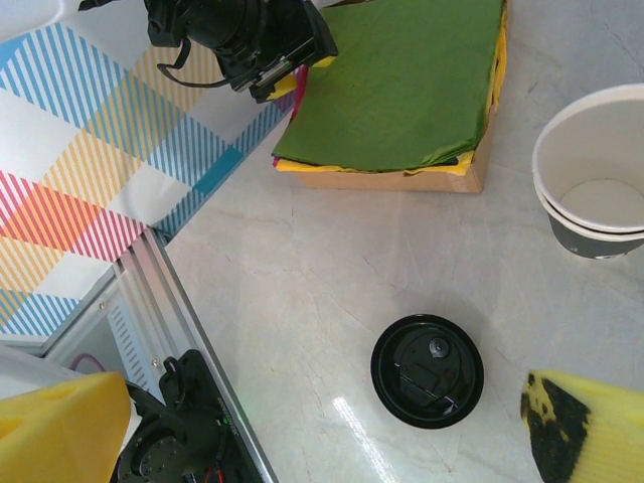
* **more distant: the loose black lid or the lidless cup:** The loose black lid.
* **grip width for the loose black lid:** 9.1 cm.
